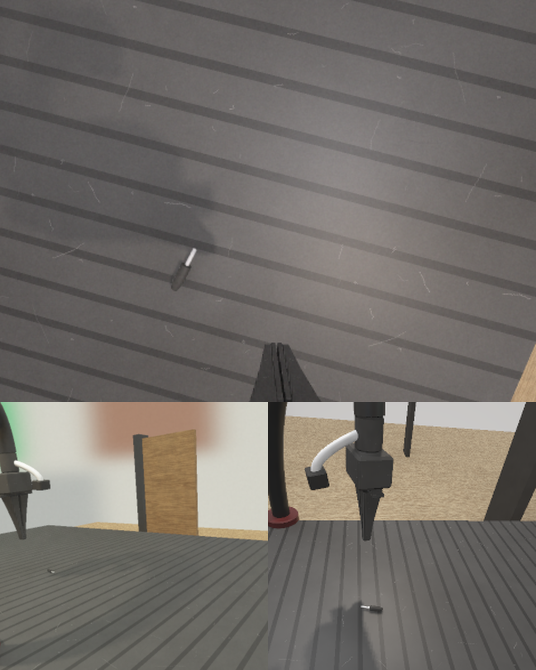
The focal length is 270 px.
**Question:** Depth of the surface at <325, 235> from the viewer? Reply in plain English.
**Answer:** In this image, the depth of the surface at <325, 235> is roughly 24.5 cm.

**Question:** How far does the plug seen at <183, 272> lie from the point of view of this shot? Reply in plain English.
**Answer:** From where the picture was taken, the plug seen at <183, 272> is about 23.4 cm away.

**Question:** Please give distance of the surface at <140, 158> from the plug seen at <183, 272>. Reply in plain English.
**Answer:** Straight-line distance, the surface at <140, 158> to the plug seen at <183, 272>: 10.9 cm.

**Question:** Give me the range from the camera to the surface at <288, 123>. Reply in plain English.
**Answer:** The surface at <288, 123> is at a depth of 24.3 cm.

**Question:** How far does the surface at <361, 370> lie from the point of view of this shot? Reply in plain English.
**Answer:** The surface at <361, 370> appears at a camera distance of 24.7 cm.

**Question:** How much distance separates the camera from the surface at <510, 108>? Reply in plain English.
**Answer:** The surface at <510, 108> has a depth from the camera of 24.5 cm.

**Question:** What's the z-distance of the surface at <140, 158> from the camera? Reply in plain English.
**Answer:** The surface at <140, 158> lies at roughly 24.2 cm from the camera.

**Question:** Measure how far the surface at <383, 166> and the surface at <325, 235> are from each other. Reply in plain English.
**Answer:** The actual distance between the surface at <383, 166> and the surface at <325, 235> is close to 7.7 cm.

